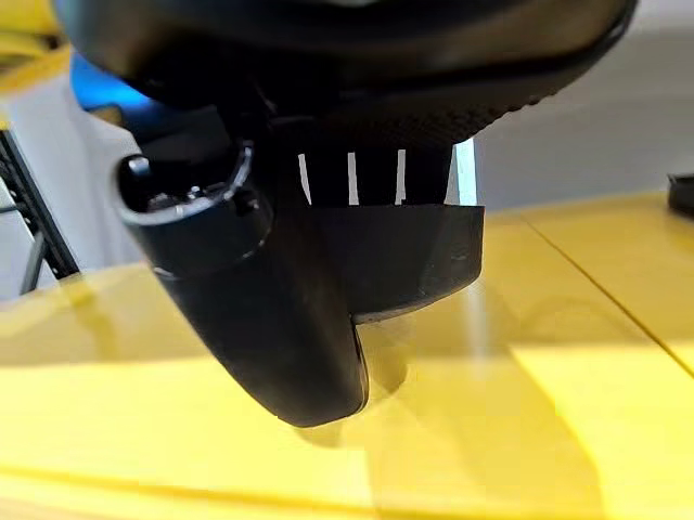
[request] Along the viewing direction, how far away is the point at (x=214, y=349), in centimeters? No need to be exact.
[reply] I'd estimate 7 cm.
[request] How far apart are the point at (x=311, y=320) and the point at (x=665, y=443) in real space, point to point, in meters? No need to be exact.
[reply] That's roughly 0.15 m.
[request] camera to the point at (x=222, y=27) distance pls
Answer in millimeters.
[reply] The depth is 41 mm.
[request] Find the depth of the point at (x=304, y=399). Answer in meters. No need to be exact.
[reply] Depth: 0.08 m.
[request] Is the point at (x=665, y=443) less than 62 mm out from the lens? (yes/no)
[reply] no
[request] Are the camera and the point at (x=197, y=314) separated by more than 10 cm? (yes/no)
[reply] no
